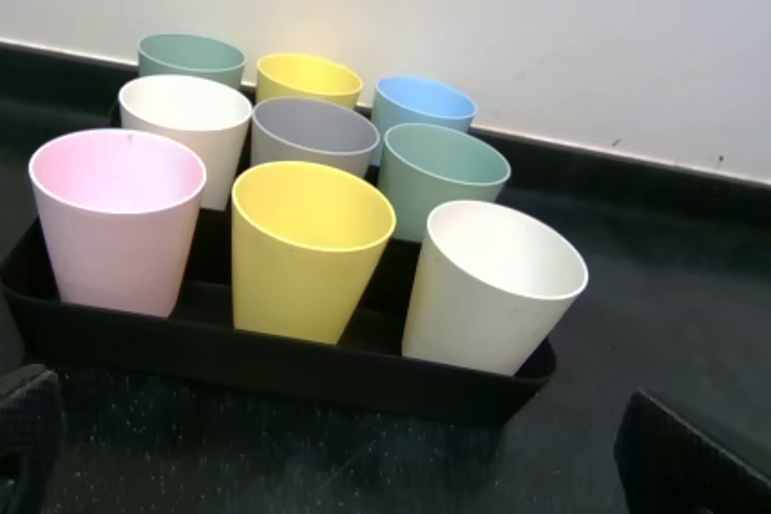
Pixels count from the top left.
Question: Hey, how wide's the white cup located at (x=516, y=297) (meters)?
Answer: 0.065 meters

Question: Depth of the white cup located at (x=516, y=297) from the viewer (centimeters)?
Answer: 24.2 centimeters

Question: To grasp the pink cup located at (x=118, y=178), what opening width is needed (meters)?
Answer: 0.066 meters

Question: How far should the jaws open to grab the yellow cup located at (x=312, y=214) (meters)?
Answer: 0.067 meters

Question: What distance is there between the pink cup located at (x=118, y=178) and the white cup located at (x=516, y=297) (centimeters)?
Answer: 19.9 centimeters

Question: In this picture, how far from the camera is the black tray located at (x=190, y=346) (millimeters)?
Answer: 267 millimeters

